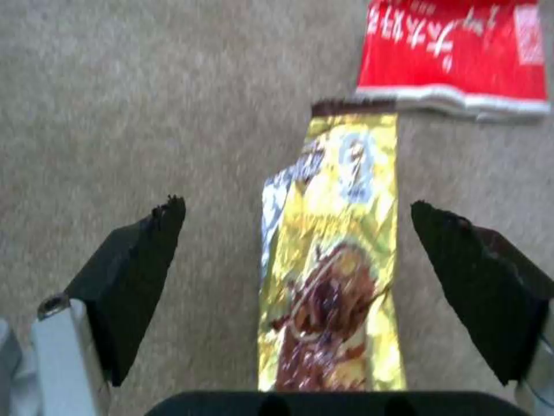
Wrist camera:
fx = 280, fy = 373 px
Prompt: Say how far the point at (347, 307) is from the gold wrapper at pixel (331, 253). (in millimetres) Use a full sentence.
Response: Taking depth into account, the point at (347, 307) and the gold wrapper at pixel (331, 253) are 23 mm apart.

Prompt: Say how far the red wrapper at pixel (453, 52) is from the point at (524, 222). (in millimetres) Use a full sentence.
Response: Taking depth into account, the red wrapper at pixel (453, 52) and the point at (524, 222) are 113 mm apart.

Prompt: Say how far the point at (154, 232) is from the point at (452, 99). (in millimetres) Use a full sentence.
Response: Taking depth into account, the point at (154, 232) and the point at (452, 99) are 230 mm apart.

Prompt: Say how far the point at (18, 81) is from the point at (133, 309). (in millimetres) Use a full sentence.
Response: Taking depth into account, the point at (18, 81) and the point at (133, 309) are 201 mm apart.

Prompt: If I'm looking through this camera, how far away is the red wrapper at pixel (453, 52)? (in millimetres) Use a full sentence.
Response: The red wrapper at pixel (453, 52) appears at a camera distance of 232 mm.

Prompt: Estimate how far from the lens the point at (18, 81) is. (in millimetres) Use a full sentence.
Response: Relative to the camera, the point at (18, 81) sits at a depth of 196 mm.

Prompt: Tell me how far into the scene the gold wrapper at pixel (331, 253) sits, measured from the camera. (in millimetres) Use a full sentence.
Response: From the viewpoint of this photo, the gold wrapper at pixel (331, 253) is 157 mm away.

